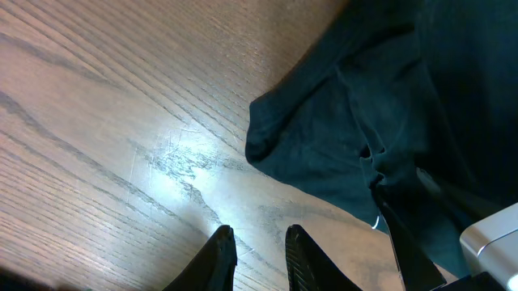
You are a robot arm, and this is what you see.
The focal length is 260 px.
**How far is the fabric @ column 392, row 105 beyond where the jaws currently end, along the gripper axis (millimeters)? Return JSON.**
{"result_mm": 121}

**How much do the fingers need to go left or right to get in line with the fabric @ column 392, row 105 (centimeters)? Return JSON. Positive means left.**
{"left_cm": -10.1}

